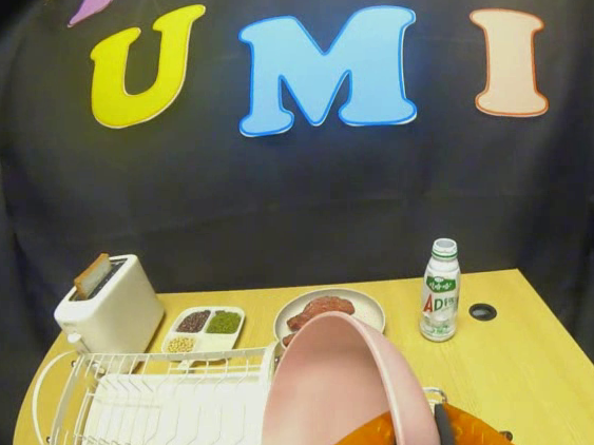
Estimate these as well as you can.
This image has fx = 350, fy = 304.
If you measured straight from the wooden table seen at <540, 374> to the pink plate seen at <329, 395> with a ruler, what would you get?
406 mm
Measure how far the small drink bottle seen at <440, 290> and point <380, 289> are from each other.
264 mm
How far back from the lens is point <222, 429>?
404 mm
I'm checking: the pink plate seen at <329, 395> further than 400 mm from the camera? True or false?
false
quick q: point <380, 289> under 1000 mm from the cam? True or false?
true
So how far away from us is the small drink bottle seen at <440, 290> in this picture?
476 mm
Which is the more faraway one, point <381, 288> or the wooden table seen at <540, 374>?
point <381, 288>
